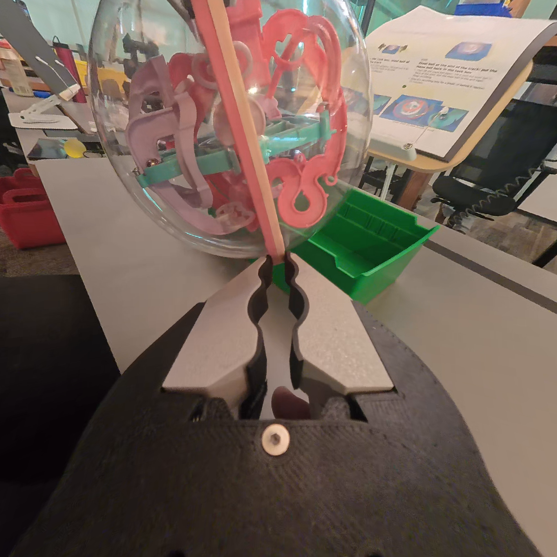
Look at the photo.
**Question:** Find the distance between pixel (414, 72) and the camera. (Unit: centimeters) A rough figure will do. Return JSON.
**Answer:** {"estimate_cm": 42}

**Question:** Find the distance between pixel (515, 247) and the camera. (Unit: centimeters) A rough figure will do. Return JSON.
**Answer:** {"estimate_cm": 241}

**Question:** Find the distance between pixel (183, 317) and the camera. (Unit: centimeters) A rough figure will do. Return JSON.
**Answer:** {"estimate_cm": 9}

